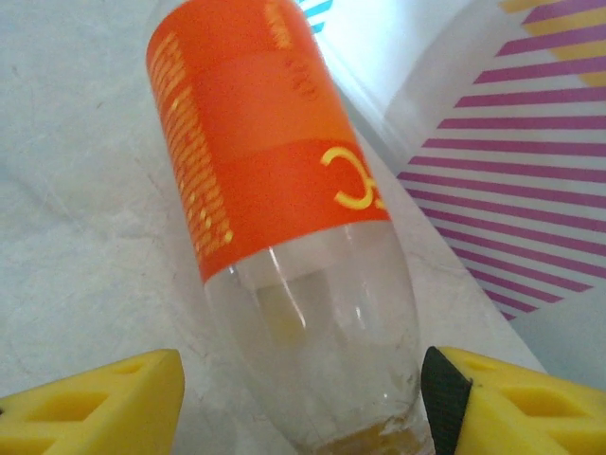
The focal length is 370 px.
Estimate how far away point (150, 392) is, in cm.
7.4
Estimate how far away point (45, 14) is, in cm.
17.5
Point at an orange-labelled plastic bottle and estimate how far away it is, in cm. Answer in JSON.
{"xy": [270, 171], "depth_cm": 9.0}
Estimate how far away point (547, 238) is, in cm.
14.4
